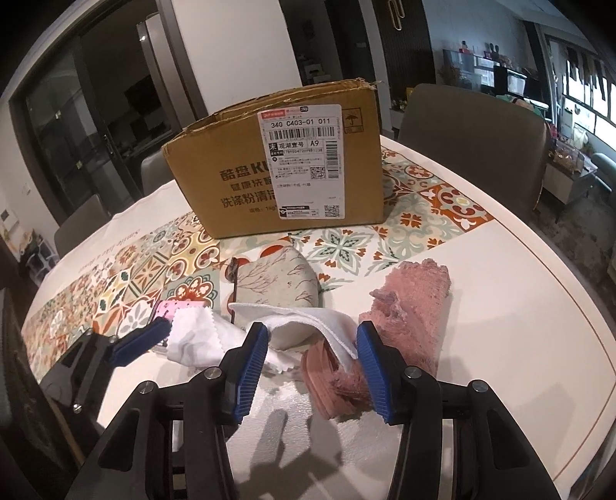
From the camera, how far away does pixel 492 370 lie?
0.417ft

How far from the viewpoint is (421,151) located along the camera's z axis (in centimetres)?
43.6

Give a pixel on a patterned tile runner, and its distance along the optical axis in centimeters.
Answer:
[431,208], 26.4 centimeters

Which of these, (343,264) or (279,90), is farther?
(279,90)

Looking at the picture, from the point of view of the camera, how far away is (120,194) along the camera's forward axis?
132.7 cm

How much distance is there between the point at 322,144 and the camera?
196mm

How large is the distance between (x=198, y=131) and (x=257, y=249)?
15.2 centimetres

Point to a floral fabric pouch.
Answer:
(275, 283)

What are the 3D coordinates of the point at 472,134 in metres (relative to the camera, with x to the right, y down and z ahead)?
(0.293, -0.239, 0.308)

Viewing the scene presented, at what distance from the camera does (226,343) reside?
167 mm

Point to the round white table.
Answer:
[520, 327]

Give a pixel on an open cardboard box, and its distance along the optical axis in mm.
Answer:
(285,165), 217 mm

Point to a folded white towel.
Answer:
(304, 327)

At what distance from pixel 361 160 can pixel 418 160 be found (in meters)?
0.219

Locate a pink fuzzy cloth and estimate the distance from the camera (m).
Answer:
(408, 308), 0.132 m

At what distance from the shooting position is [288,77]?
3.578 feet

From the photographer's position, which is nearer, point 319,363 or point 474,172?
point 319,363

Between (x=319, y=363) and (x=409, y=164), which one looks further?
(x=409, y=164)

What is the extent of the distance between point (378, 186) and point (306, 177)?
73mm

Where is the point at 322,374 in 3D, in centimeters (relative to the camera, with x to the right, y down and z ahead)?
(0.7, 6.8, 13.7)

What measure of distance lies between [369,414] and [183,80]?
164.0 cm

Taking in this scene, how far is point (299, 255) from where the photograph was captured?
215mm

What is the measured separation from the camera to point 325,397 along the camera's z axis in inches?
5.08
